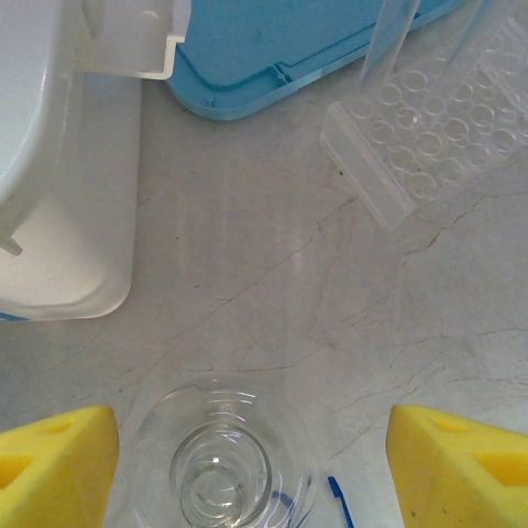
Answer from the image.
Moving straight along its axis, the tool tip reaches the level of the blue lid after 25.3 cm.
